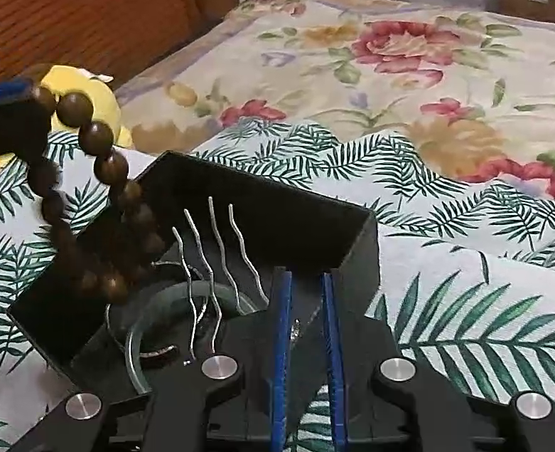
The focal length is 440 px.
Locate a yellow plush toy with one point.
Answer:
(106, 110)

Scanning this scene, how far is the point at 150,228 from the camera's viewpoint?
0.164 meters

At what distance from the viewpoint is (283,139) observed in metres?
0.738

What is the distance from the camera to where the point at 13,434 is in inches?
7.57

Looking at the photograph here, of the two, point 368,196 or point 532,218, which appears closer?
point 532,218

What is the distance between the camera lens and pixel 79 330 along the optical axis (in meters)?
0.218

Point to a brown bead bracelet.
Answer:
(96, 193)

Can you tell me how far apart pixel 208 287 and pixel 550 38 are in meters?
1.103

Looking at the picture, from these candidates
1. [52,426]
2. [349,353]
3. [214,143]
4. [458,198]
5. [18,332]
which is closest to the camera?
[52,426]

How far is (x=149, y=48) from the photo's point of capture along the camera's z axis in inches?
44.42

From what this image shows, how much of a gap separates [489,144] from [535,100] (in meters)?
0.208

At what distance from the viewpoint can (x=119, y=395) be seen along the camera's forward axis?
7.91 inches

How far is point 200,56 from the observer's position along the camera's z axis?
99.8cm

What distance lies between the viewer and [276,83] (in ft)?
3.072

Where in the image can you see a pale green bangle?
[138,337]

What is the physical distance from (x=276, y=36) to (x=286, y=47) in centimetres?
5.9

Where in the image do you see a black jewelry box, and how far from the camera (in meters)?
(302, 213), 0.198 meters

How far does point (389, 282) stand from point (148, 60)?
3.698 feet

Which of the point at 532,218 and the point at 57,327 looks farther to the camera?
the point at 532,218

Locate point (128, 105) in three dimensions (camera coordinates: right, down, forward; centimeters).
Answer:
(-31.4, -24.2, 85.2)

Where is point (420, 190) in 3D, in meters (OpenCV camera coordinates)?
(0.206, -0.049, 0.610)
